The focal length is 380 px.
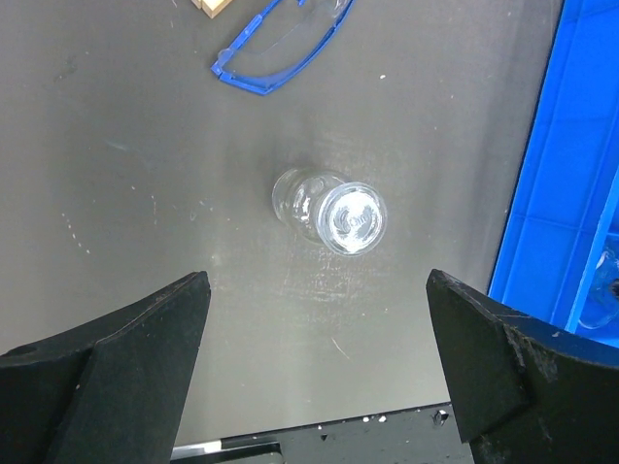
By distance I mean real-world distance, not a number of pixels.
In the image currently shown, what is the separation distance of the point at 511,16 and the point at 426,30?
3.20 inches

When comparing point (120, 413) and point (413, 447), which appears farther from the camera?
point (413, 447)

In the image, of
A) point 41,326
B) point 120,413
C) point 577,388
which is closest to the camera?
point 577,388

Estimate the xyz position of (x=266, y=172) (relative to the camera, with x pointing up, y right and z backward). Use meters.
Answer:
(0.041, -0.029, -0.263)

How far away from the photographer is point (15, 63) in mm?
205

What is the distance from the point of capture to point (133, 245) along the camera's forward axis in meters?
0.245

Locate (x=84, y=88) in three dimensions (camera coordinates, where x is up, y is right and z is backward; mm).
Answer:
(82, -130, -218)

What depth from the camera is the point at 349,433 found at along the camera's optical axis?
0.336 metres

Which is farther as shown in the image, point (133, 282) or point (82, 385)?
point (133, 282)

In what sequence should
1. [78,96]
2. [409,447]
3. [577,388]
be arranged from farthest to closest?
[409,447], [78,96], [577,388]

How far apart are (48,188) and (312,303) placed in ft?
0.626

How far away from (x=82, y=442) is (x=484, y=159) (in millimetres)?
330

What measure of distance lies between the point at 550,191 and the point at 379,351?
194 millimetres

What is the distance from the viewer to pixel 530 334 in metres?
0.083

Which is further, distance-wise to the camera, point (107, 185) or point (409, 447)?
point (409, 447)

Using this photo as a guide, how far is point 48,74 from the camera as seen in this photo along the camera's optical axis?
211mm

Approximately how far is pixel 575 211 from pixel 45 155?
1.183ft

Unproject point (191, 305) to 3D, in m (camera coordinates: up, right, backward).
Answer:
(-0.025, -0.040, -0.131)

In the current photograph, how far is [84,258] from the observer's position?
0.237m

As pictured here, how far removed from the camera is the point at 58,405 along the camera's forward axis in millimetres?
66

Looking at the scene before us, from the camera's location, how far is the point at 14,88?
208mm

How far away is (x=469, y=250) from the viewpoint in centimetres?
33.7

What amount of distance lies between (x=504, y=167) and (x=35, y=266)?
360 millimetres
